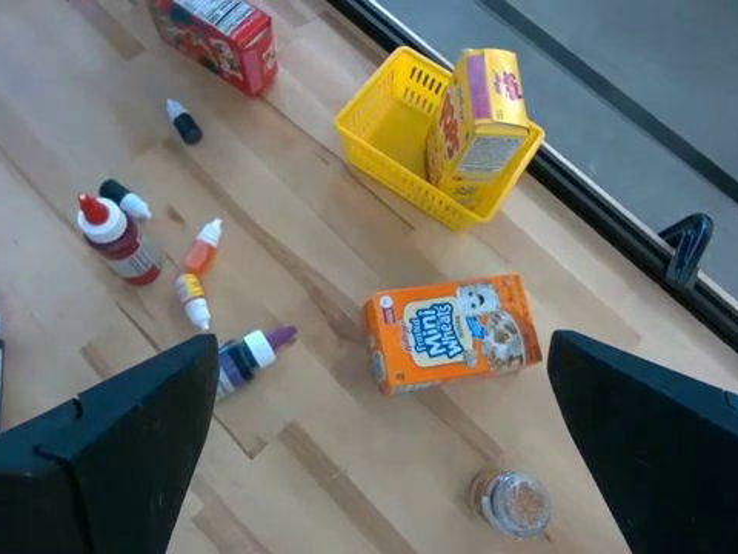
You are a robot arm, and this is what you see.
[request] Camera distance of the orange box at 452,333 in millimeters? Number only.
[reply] 377
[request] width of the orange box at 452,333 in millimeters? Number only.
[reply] 73
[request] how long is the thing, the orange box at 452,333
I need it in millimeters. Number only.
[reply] 126
